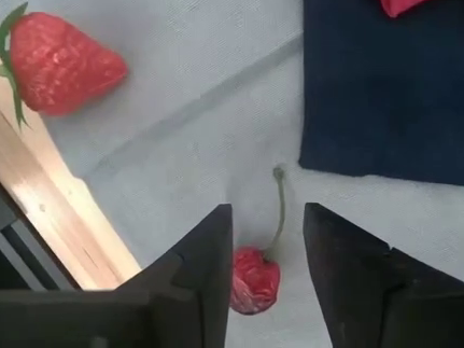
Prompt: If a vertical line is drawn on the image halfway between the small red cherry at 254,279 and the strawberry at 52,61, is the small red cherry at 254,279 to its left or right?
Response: right

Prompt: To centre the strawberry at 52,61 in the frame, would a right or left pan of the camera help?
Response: left

